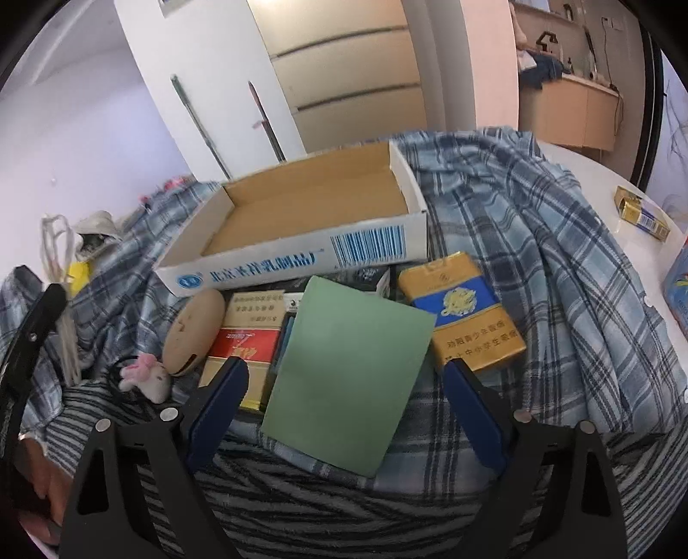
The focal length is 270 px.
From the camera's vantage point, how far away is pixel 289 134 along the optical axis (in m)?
1.38

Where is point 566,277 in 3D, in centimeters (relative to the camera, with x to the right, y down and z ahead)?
(15.6, -0.7, 13.6)

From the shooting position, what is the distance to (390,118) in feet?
2.86

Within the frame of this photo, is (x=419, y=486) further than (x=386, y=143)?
No

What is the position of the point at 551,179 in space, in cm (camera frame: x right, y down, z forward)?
(19.2, -10.0, 17.2)

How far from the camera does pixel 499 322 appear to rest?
13.3 cm

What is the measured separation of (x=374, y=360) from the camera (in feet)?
0.41

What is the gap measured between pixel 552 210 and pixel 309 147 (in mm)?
1014

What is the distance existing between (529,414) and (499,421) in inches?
0.49

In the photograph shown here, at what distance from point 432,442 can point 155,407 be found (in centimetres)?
19.6

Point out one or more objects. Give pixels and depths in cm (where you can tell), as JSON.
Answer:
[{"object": "cable", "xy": [53, 245]}, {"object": "box", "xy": [301, 206], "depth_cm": 29.8}, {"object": "green card", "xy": [344, 374], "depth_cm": 12.8}]

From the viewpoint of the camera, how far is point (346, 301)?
0.446 feet

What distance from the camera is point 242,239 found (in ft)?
0.93

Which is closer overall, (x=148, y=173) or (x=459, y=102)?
(x=459, y=102)

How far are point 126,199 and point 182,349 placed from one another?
307.4cm

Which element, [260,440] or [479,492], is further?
[260,440]

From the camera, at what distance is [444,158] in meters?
0.28

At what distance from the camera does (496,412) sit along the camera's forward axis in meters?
0.07
